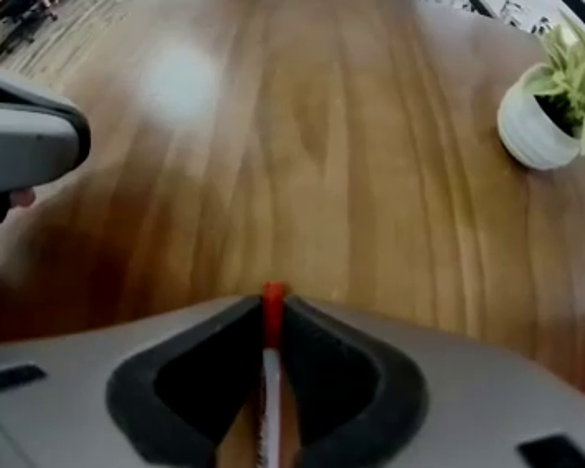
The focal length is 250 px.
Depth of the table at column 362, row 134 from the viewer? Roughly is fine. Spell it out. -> Fourteen centimetres.
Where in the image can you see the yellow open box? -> Not found.
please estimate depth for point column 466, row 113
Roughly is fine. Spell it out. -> Fourteen centimetres.
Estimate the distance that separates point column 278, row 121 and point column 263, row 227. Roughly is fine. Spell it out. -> Seven centimetres.
